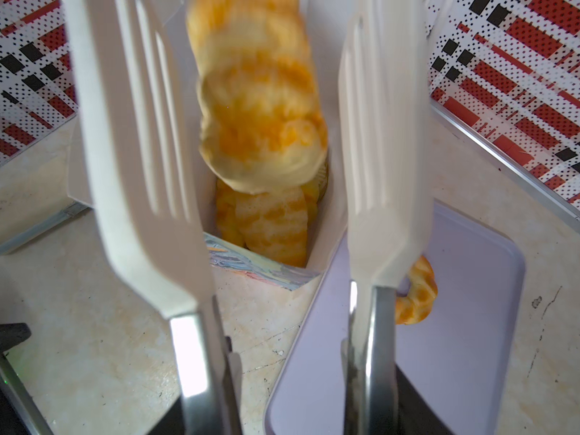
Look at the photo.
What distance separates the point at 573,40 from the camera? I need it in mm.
approx. 306 millimeters
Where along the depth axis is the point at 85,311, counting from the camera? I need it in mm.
approx. 339 millimeters
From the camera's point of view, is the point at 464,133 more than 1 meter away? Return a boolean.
false
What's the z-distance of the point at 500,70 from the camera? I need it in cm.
approx. 38.2 centimeters
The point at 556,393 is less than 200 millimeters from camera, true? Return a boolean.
false
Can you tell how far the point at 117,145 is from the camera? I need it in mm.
approx. 45 millimeters
